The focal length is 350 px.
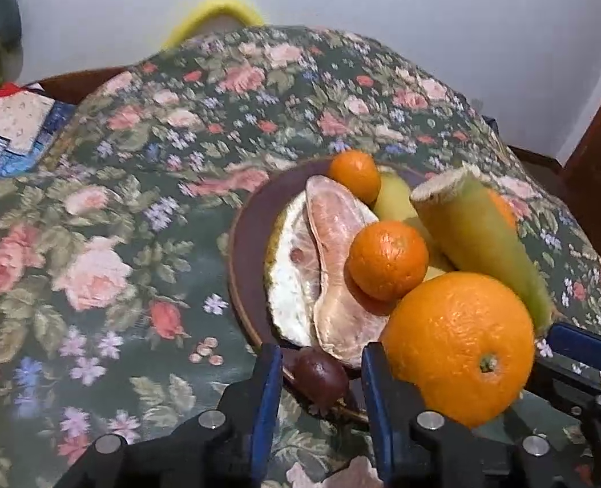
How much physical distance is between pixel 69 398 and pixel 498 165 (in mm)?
476

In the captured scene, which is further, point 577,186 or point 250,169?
point 577,186

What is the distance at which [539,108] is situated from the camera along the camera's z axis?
1.572 meters

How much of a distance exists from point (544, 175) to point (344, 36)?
6.355ft

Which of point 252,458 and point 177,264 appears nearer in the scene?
point 252,458

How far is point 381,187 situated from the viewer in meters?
0.216

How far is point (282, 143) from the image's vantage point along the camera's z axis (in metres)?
0.381

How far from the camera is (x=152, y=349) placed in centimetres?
14.9

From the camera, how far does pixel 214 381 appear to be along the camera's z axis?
0.479 feet

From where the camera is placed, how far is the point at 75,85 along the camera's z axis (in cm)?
64.4

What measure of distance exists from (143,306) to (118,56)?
1413mm

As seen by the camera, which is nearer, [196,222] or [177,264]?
[177,264]

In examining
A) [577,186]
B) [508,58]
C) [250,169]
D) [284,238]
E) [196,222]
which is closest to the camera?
[284,238]

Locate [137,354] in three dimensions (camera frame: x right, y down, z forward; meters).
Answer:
(-0.077, 0.050, 0.145)

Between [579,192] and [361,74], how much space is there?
2.004 metres

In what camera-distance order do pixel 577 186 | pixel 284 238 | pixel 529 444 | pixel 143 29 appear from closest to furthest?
pixel 529 444 → pixel 284 238 → pixel 143 29 → pixel 577 186

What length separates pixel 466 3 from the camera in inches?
44.49

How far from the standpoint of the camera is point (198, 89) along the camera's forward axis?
437mm

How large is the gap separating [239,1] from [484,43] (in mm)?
1097

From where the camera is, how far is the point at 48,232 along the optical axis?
0.575ft

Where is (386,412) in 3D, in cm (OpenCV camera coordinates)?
(2.1, 4.3, 8.0)

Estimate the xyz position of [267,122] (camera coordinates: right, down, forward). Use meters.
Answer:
(-0.040, -0.143, 0.398)

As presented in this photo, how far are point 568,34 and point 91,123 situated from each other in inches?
82.06
